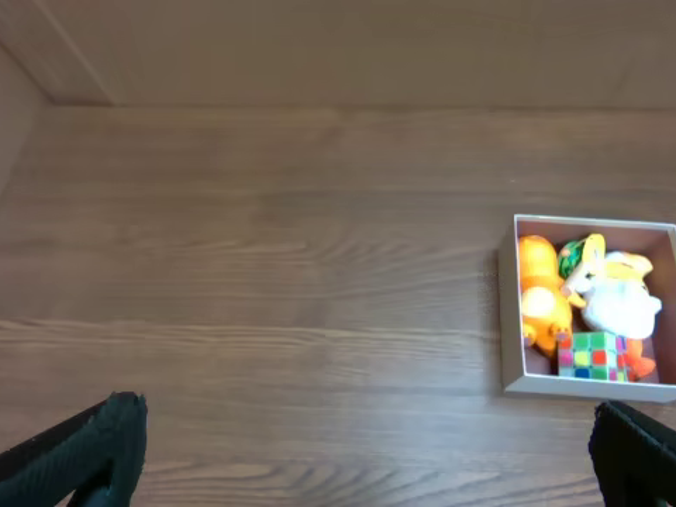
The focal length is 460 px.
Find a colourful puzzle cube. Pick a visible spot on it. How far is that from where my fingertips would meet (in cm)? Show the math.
Where the fingertips would meet: at (368, 416), depth ≈ 9.5 cm
Colourful puzzle cube: at (590, 352), depth ≈ 49.6 cm
Forward = object depth − fingertip depth = 49.6 − 9.5 = 40.1 cm
Right of the fingertips ≈ 23.8 cm
Down from the fingertips ≈ 7.3 cm
Straight-line distance = √(forward² + right² + down²) = √(40.1² + 23.8² + 7.3²) = 47.2 cm
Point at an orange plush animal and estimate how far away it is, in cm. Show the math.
Location: (547, 317)
Edge pixels: (541, 237), (549, 357)
Size in the image = √((549 − 541)² + (357 − 237)²) = 120 px
Physical size ≈ 14.4 cm
Distance from the camera = focal length × physical size / size in the image = 460 × 14.4 / 120 = 55.2 cm
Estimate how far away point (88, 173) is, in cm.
69.8
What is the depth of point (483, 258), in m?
0.623
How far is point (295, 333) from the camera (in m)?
0.581
